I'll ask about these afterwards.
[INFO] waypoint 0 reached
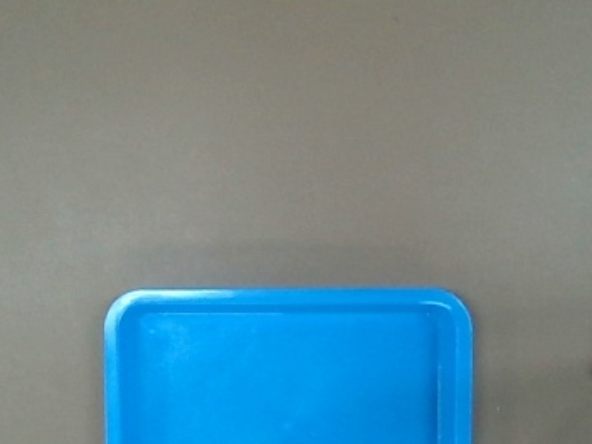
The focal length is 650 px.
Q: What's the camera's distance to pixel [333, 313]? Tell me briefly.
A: Looks like 0.61 m.
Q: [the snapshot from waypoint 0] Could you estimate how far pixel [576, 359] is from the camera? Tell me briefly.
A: 0.60 m.
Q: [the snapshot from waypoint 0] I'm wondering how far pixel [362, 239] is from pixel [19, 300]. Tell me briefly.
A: Best guess: 0.34 m.
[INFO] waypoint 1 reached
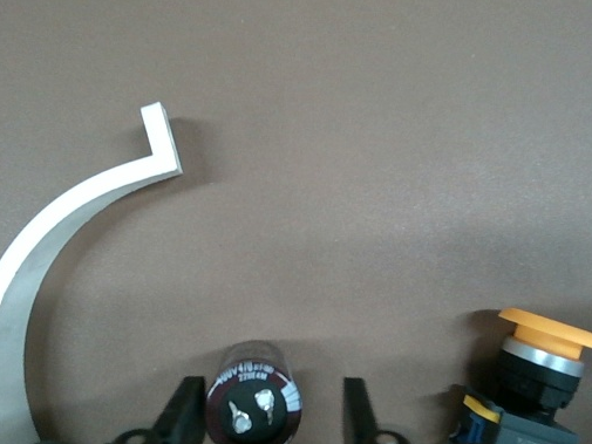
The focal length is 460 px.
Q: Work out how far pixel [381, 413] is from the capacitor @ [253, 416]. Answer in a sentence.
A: I get 0.07 m.
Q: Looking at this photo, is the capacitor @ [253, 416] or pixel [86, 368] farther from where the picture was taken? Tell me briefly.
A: Farther: pixel [86, 368]
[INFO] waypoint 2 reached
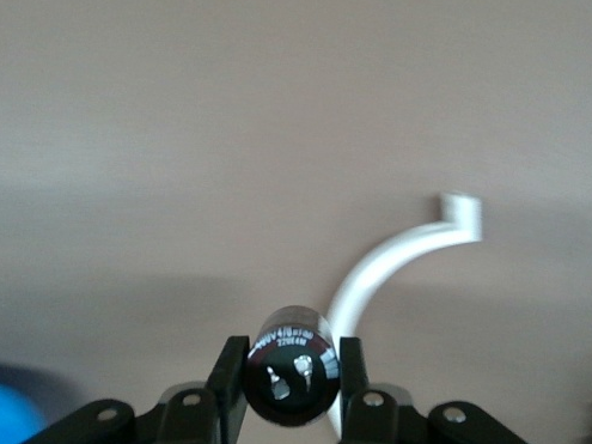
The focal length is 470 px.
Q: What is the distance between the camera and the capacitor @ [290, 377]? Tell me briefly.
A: Close to 0.14 m.
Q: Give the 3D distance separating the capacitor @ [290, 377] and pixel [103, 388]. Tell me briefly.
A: Just about 0.19 m.
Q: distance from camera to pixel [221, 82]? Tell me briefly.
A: Around 0.27 m.
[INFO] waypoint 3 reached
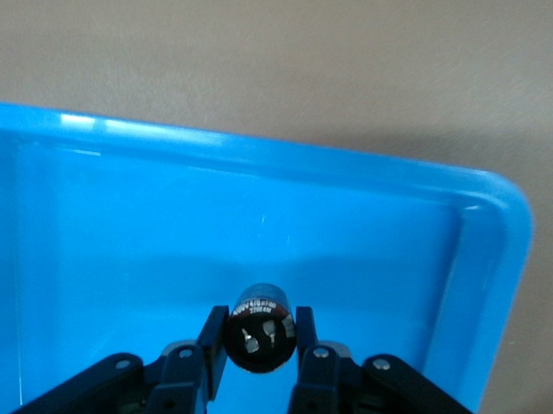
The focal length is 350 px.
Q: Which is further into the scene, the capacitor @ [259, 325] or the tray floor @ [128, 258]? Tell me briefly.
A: Probably the tray floor.
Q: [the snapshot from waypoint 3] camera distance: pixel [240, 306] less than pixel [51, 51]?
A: yes
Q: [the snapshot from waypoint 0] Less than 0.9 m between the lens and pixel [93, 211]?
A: yes
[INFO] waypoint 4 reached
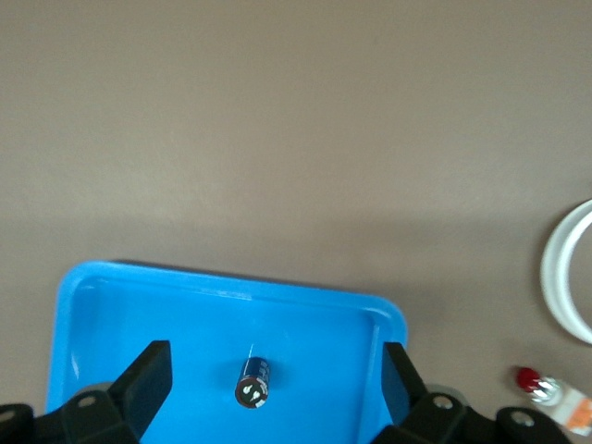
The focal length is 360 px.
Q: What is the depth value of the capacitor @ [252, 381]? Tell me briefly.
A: Maybe 0.32 m.
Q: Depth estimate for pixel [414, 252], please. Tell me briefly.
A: Roughly 0.37 m from the viewpoint.
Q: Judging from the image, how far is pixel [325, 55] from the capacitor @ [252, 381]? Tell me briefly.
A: Roughly 0.32 m.
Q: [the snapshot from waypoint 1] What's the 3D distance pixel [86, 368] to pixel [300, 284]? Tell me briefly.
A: About 0.09 m apart.
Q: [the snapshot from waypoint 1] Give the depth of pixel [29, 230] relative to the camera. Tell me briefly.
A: 0.16 m or so.
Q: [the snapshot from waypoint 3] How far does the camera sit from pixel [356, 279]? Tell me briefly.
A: Estimated at 0.23 m.
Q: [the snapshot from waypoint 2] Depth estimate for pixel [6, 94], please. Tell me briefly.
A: Approximately 0.28 m.
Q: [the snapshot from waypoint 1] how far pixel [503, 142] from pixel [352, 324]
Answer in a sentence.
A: The distance is about 0.10 m.
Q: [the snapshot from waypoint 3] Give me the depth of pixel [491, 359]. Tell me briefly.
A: Maybe 0.20 m.
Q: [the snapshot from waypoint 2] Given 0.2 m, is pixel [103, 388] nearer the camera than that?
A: no
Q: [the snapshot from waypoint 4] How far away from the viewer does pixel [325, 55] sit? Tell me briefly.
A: 0.36 m.
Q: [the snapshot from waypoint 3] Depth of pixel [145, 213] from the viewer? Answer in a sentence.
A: The depth is 0.22 m.
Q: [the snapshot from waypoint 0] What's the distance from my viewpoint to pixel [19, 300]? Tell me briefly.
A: 0.62 m, roughly.
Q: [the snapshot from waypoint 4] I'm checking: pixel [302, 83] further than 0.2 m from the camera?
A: yes
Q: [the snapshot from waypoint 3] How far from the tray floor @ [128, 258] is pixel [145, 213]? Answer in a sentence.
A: The distance is about 0.03 m.
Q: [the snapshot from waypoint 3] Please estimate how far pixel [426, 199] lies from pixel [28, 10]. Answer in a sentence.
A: It's about 0.26 m.
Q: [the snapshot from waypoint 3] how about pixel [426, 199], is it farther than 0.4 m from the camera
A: no
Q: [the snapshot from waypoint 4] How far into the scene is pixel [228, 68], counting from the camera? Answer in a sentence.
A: Pixel [228, 68] sits about 0.36 m away.
